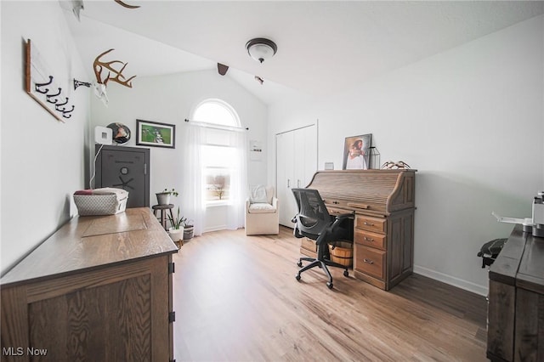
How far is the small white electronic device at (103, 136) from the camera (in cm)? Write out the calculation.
Endpoints: (103, 126), (103, 144)
True size ≈ 25.4 cm
Size in the image = 144 - 126 = 18 px
Focal length ≈ 200 px
Depth = focal length * true size / size in the image = 200 * 25.4 / 18 = 282.2 cm
